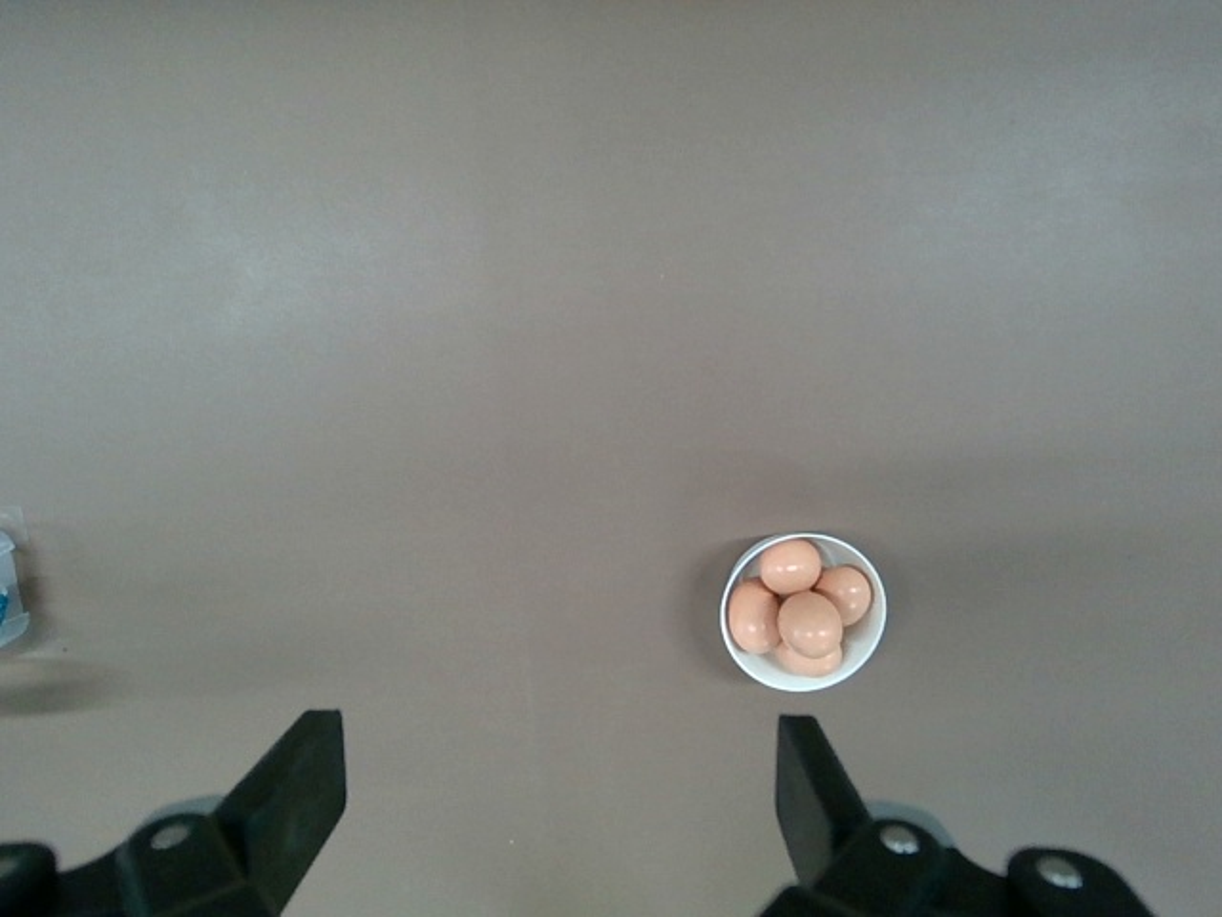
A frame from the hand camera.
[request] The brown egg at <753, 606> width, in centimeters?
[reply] 3.3
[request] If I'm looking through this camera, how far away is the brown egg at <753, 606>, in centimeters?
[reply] 52.2
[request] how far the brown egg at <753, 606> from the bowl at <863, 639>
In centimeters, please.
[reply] 8.6
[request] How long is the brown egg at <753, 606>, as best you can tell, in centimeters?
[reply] 5.1
